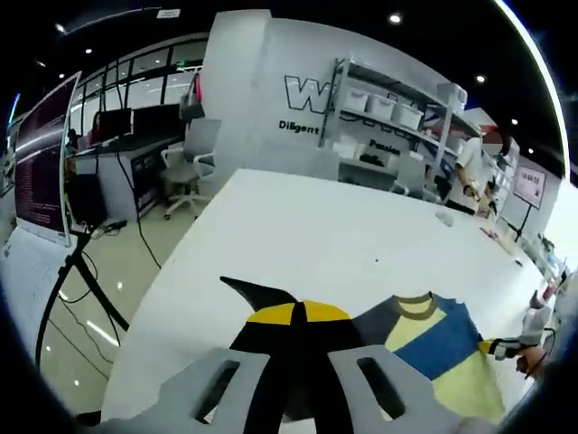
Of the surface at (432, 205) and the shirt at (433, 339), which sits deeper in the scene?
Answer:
surface at (432, 205)
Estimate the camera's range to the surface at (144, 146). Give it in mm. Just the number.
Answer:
1319
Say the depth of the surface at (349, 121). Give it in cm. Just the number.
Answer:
232
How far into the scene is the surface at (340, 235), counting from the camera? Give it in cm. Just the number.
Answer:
52
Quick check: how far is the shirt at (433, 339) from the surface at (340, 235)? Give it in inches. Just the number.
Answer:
15
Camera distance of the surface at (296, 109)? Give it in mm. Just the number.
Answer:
2228
